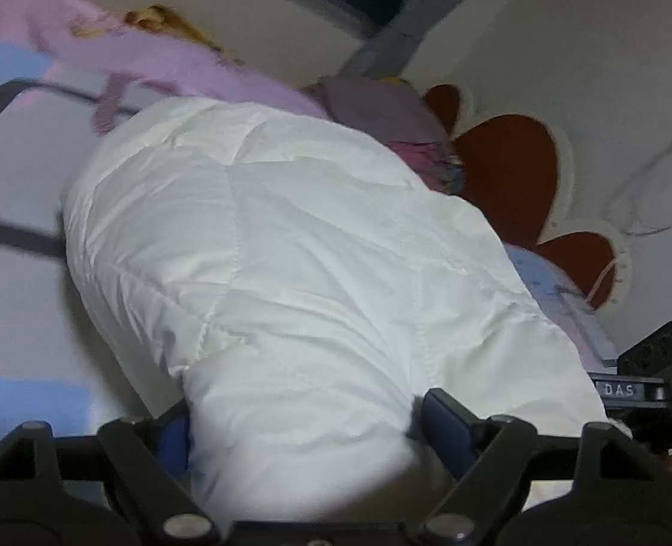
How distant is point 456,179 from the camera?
68.80 inches

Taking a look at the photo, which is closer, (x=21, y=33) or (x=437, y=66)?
(x=21, y=33)

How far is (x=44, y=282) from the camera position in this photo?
9.07 inches

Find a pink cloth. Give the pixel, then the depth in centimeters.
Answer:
(104, 48), 66.2 centimeters

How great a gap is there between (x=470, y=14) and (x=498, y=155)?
2.728ft

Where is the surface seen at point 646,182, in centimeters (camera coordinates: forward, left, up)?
(129.4, -110.6, 33.3)

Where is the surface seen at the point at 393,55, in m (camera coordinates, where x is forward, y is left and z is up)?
(1.934, -0.275, 1.028)

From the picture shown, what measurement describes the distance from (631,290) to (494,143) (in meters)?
0.841

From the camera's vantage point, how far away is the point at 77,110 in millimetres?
378

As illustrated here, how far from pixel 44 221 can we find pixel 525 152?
175.2cm

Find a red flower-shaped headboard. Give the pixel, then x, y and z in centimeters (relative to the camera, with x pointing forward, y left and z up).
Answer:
(505, 168), at (171.1, -69.4, 43.2)

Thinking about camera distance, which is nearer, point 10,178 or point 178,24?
point 10,178

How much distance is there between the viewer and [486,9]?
1.914 m

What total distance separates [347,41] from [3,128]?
6.191 feet

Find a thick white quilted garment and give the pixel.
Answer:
[307,270]

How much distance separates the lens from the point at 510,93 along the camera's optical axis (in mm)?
1800

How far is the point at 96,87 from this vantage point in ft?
1.418

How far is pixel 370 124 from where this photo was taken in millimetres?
1624

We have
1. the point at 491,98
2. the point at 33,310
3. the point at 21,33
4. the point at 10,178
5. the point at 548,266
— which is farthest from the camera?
the point at 491,98

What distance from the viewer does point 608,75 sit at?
144.7 cm
